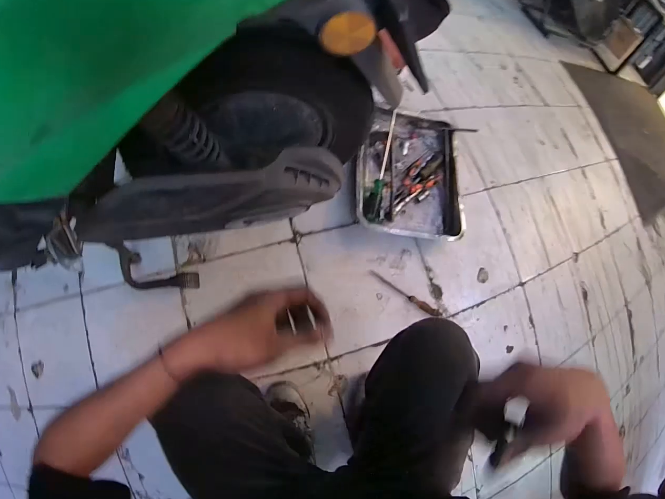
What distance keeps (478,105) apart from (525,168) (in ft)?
0.910

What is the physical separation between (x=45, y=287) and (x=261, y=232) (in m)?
0.653

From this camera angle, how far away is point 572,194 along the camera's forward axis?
96.8 centimetres

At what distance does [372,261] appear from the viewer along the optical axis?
78.6 cm

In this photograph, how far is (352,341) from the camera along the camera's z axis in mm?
735

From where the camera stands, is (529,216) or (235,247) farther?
(529,216)

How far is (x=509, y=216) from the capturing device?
87.8cm

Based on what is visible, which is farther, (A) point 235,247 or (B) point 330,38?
(A) point 235,247

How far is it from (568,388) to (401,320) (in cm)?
59.2

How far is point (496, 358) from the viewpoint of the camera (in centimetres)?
76.5

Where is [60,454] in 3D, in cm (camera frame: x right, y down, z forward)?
(-29.3, 23.6, 20.6)

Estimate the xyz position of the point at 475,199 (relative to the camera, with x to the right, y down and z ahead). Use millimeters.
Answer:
(419, -143, 869)

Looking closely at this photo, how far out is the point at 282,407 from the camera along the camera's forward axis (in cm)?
60.2

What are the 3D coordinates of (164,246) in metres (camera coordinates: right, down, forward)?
(-0.412, -0.007, 0.721)

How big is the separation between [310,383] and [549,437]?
1.941 feet

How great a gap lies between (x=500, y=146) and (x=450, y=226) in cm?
41.5

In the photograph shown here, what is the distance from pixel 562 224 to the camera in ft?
3.001

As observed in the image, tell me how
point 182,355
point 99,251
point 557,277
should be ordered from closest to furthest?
point 182,355 → point 99,251 → point 557,277

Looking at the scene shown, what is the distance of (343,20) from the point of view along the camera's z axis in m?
0.245

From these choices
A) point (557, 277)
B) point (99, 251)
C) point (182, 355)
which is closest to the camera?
point (182, 355)

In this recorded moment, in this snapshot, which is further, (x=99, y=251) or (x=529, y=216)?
(x=529, y=216)

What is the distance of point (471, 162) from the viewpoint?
89.8 cm

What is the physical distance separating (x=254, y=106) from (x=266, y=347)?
13.53 inches
